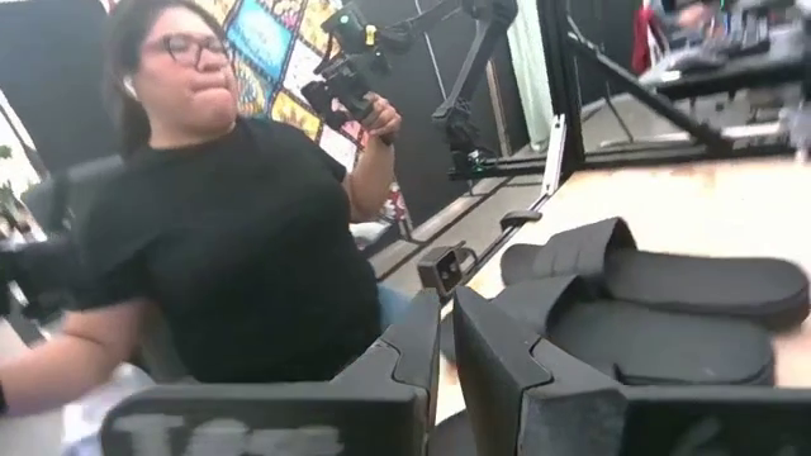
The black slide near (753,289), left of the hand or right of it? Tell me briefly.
Going by the photo, right.
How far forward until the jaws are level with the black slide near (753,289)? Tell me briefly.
Approximately 17.8 cm.
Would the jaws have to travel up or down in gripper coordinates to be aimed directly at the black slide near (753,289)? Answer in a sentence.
Shift down.
